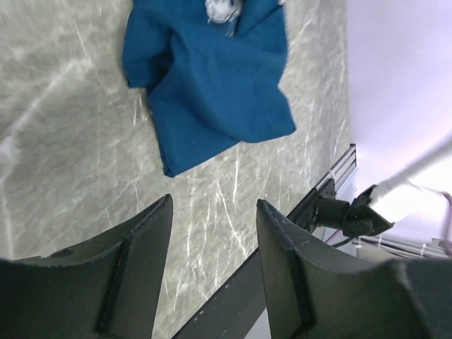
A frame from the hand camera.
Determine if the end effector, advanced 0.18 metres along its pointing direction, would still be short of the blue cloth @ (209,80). no
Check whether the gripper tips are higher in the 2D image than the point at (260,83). no
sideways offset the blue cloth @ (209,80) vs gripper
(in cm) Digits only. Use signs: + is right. -1.0
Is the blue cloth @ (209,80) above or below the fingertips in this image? above
